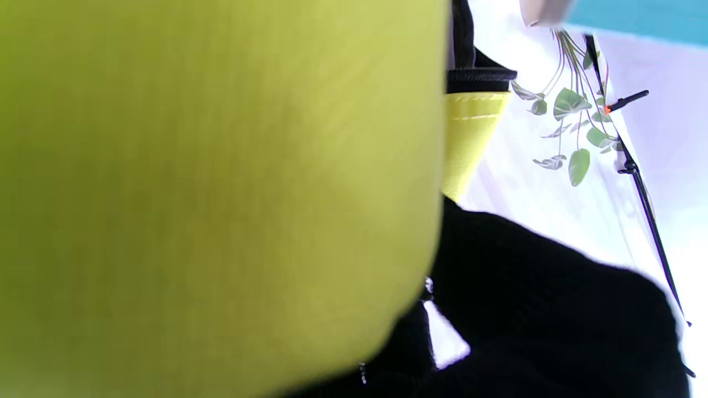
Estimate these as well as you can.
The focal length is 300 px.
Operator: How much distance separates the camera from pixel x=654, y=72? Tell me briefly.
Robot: Pixel x=654, y=72 is at a depth of 716 millimeters.
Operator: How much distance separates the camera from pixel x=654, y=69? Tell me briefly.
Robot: Pixel x=654, y=69 is at a depth of 712 millimeters.
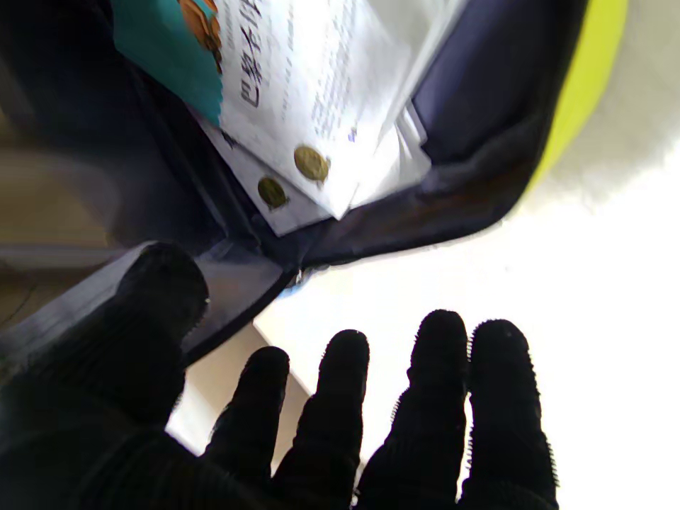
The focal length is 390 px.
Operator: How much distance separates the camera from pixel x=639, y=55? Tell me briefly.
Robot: Pixel x=639, y=55 is at a depth of 152 millimeters.
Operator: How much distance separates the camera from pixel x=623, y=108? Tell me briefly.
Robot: Pixel x=623, y=108 is at a depth of 163 millimeters.
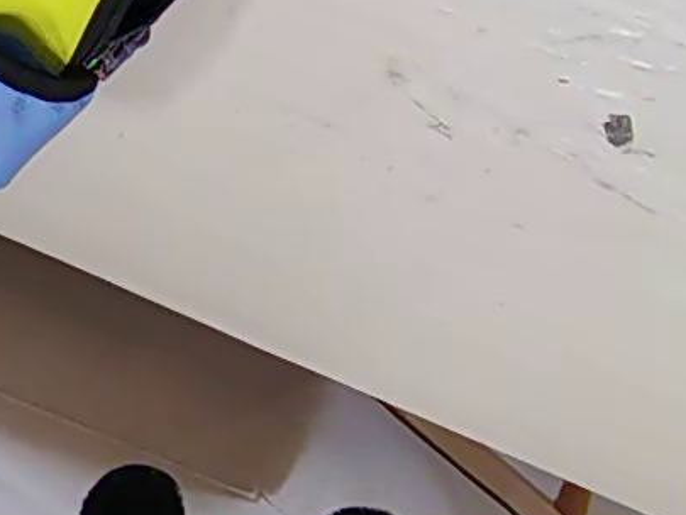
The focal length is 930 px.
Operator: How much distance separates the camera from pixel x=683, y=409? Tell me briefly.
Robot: Pixel x=683, y=409 is at a depth of 441 millimeters.
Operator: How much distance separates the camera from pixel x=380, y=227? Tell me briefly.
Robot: Pixel x=380, y=227 is at a depth of 398 millimeters.
